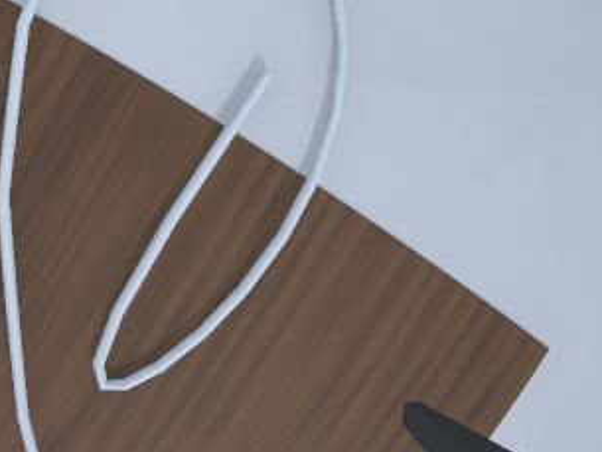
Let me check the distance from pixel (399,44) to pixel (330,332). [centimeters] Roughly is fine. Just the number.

11

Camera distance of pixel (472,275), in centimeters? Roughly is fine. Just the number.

26

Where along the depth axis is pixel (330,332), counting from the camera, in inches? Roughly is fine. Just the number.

10

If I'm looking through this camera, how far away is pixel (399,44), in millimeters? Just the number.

228

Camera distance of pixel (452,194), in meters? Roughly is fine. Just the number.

0.25

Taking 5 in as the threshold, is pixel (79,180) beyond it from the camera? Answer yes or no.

Yes.

